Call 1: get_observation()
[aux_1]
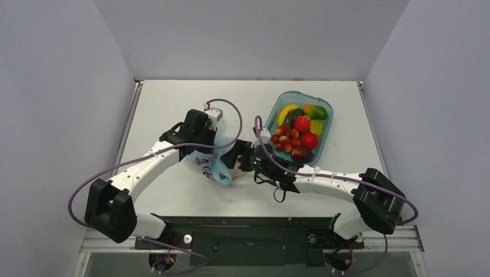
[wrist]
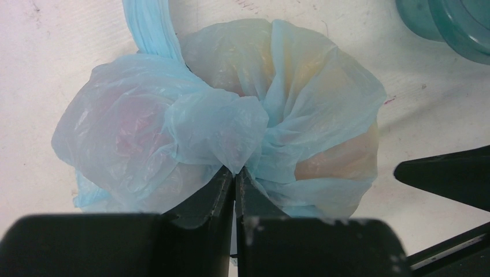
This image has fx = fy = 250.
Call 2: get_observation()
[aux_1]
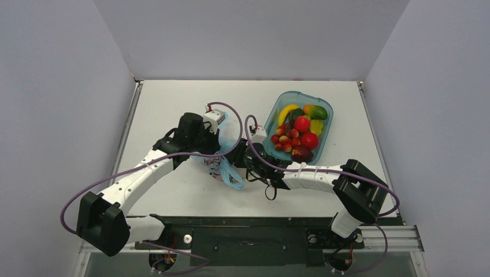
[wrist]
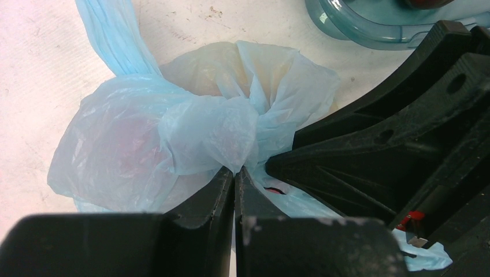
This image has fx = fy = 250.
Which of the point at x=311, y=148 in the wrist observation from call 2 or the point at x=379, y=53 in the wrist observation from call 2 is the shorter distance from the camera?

the point at x=311, y=148 in the wrist observation from call 2

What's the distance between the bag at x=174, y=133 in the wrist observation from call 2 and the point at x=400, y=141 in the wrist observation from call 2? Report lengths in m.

~0.123 meters

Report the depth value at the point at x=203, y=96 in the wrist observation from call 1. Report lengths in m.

It's roughly 0.160 meters from the lens.

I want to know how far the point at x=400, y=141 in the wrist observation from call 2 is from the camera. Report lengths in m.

Maybe 0.107 meters.

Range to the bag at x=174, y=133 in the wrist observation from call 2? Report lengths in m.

Looks like 0.158 meters.

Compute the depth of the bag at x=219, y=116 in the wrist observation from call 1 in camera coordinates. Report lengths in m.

Close to 0.151 meters.

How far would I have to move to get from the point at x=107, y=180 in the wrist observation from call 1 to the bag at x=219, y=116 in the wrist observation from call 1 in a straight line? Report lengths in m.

It comes to 0.095 meters.

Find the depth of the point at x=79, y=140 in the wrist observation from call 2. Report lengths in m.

Depth: 0.178 meters.

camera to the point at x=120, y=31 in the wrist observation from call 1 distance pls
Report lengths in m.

Its depth is about 0.241 meters.

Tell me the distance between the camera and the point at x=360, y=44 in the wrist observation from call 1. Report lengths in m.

0.259 meters from the camera.

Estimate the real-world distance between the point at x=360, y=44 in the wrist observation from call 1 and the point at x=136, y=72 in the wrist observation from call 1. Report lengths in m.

roughly 0.221 meters

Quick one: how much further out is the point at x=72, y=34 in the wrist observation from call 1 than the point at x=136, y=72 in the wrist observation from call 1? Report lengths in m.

0.061 meters, approximately.

